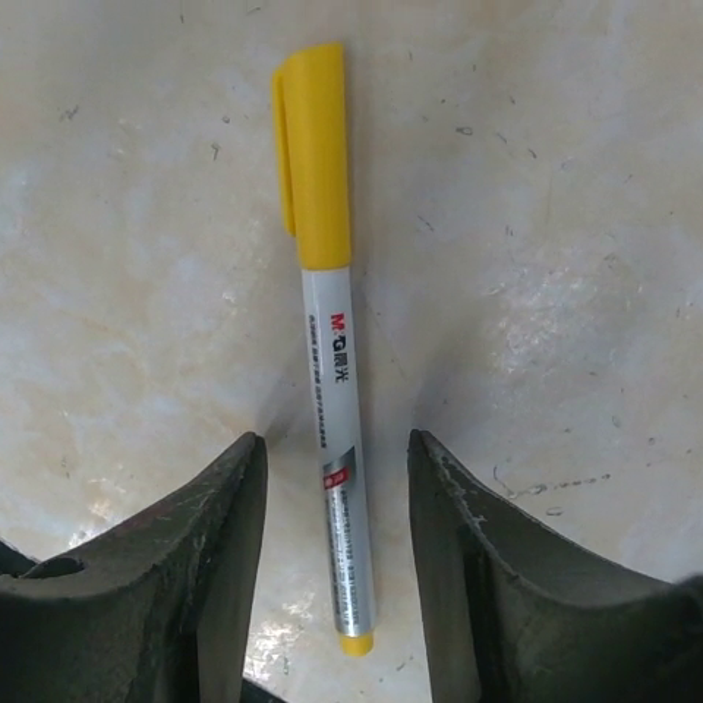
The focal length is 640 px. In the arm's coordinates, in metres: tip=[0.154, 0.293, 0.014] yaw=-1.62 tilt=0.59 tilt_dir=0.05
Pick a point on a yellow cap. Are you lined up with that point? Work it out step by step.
Yellow cap: pixel (309, 79)
Going straight down, the gripper lands at: (338, 443)
Offset right in the picture ~ -0.005 m
Offset up in the picture ~ 0.078 m
Picture right, in the arm's axes = (cos(yaw), sin(yaw)) = (cos(-1.62), sin(-1.62)) = (-0.049, -0.999)
Picture up, in the arm's axes = (-sin(yaw), cos(yaw)) = (0.999, -0.049)
Move = offset right * picture right + offset up * picture up = -0.005 * (-0.049, -0.999) + 0.078 * (0.999, -0.049) = (0.078, 0.001) m
New position = tip + move = (0.154, 0.293) + (0.078, 0.001) = (0.232, 0.294) m
Distance to move = sqrt(0.078**2 + 0.001**2) = 0.078 m
Lined up (within 0.02 m)? 0.078 >= 0.02, so no
